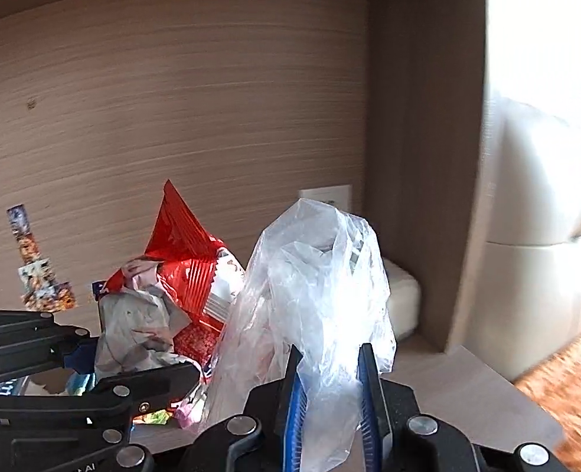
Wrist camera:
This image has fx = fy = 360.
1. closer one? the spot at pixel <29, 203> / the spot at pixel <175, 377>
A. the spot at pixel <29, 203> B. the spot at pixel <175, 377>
B
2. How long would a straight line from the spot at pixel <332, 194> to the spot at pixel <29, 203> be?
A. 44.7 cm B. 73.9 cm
A
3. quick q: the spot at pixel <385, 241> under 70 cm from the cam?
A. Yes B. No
A
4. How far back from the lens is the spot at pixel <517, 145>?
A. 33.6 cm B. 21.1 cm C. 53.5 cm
C
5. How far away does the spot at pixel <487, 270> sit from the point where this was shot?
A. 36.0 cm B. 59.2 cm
B
